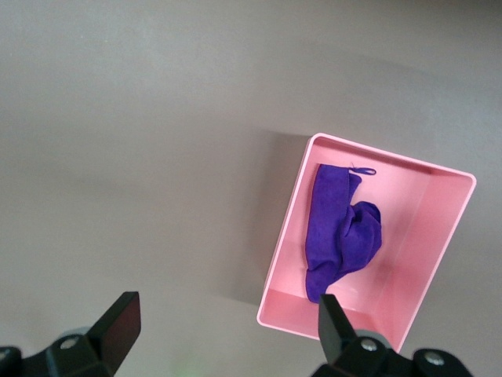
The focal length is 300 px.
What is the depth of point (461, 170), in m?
0.513
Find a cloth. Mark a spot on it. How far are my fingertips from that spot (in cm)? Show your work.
Where the fingertips would meet: pixel (233, 300), depth ≈ 16.4 cm
Cloth: pixel (343, 232), depth ≈ 51.0 cm
Ahead = object depth − fingertip depth = 51.0 − 16.4 = 34.6 cm
Right of the fingertips ≈ 16.4 cm
Down from the fingertips ≈ 1.1 cm
Straight-line distance = √(ahead² + right² + down²) = √(34.6² + 16.4² + 1.1²) = 38.3 cm
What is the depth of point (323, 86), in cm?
49.6
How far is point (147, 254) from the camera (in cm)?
58.9
